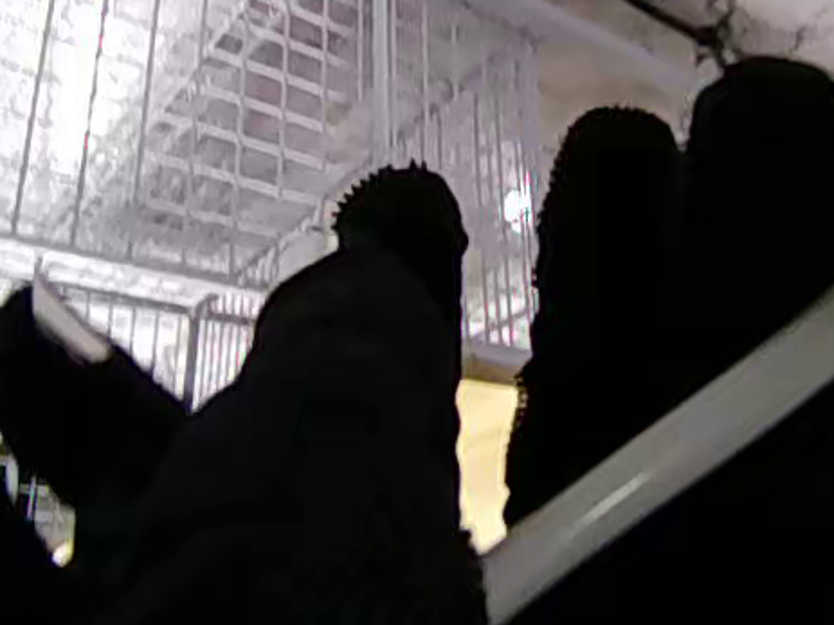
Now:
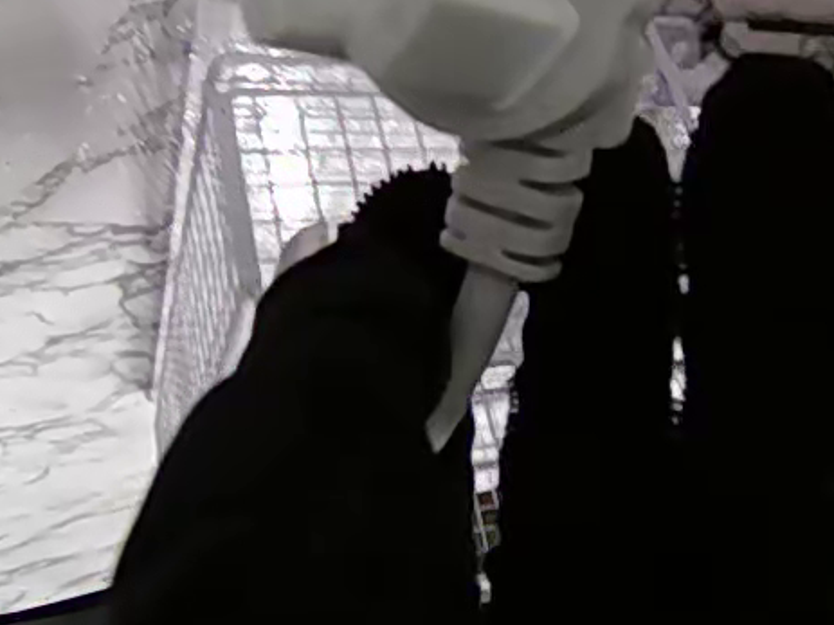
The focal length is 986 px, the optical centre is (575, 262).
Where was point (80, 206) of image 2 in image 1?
out of view
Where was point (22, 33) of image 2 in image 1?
out of view
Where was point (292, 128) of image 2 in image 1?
out of view
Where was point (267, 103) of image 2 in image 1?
out of view
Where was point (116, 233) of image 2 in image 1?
out of view
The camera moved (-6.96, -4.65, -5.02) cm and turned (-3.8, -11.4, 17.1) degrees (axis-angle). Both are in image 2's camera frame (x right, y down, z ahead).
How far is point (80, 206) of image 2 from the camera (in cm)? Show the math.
In image 1: out of view, so can't triangulate
Depth by eye ≈ 38.4 cm
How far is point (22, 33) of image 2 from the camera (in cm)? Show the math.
In image 1: out of view, so can't triangulate
Depth by eye ≈ 29.8 cm
